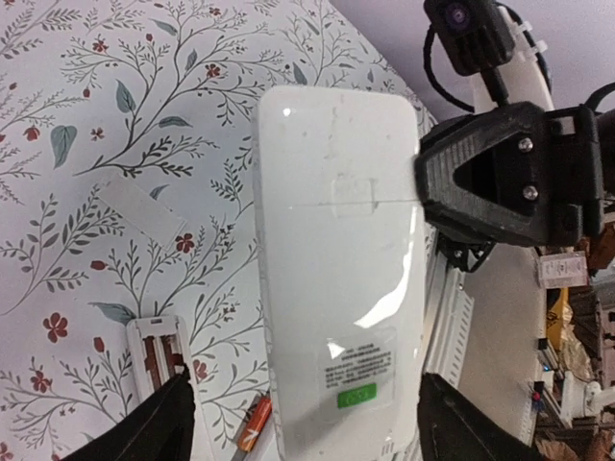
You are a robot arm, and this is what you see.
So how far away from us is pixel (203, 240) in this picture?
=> 22.5 cm
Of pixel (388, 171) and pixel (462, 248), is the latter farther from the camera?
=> yes
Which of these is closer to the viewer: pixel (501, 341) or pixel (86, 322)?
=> pixel (86, 322)
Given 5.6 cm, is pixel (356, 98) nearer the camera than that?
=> no
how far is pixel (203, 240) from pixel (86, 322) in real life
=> 9.9 cm
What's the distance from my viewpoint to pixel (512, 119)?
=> 11.4 cm
